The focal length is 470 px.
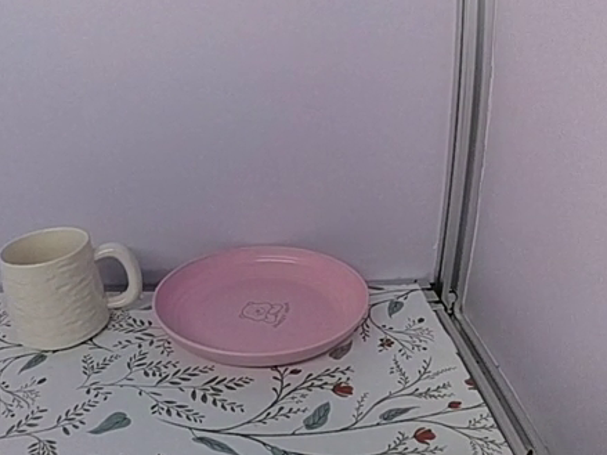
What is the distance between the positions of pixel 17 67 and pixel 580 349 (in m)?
0.590

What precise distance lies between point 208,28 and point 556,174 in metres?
0.347

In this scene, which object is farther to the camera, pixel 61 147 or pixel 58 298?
pixel 61 147

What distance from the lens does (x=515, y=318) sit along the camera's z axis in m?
0.400

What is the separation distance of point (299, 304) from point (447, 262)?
0.189 meters

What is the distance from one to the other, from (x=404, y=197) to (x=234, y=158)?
0.190 metres

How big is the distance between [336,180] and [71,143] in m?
0.292

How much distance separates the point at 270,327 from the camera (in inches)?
16.23

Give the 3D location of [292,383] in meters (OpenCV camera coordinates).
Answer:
(-0.009, 0.120, 0.348)

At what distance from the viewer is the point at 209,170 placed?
19.25 inches

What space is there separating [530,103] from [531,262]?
0.139 m

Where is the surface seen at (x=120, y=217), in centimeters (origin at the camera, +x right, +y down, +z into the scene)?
(-20.3, -1.2, 49.8)

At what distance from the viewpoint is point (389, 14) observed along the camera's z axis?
1.456 feet

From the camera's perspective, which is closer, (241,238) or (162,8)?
(162,8)

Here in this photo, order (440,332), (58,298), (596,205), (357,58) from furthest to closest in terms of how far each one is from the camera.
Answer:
1. (357,58)
2. (440,332)
3. (58,298)
4. (596,205)

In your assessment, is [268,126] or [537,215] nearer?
[537,215]

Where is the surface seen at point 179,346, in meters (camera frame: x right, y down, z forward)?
(-0.108, 0.102, 0.390)

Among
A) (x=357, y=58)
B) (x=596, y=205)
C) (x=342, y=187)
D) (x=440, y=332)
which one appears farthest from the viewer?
(x=342, y=187)

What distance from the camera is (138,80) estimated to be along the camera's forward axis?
0.449 meters

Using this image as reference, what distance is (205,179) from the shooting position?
1.613 feet

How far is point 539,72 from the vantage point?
1.144 ft

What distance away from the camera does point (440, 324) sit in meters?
0.426

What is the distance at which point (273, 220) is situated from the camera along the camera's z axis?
0.513 metres
